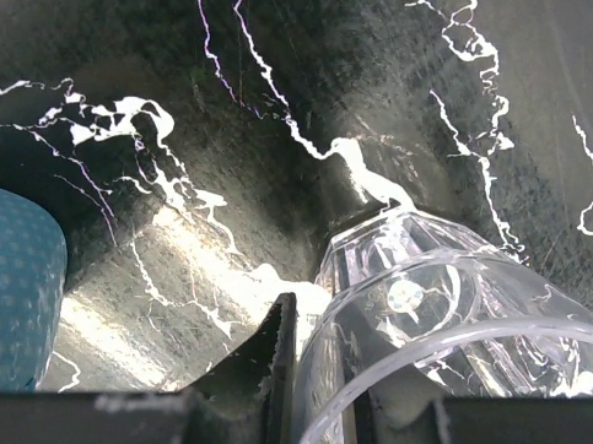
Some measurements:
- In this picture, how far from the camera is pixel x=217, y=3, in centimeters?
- 13.7 centimeters
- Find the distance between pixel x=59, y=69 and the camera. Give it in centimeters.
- 14.3 centimeters
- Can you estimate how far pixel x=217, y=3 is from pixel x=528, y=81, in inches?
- 3.8 inches
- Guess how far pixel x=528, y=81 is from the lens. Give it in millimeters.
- 148 millimeters
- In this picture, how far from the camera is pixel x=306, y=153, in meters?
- 0.155 meters
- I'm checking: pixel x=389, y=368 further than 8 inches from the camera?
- no
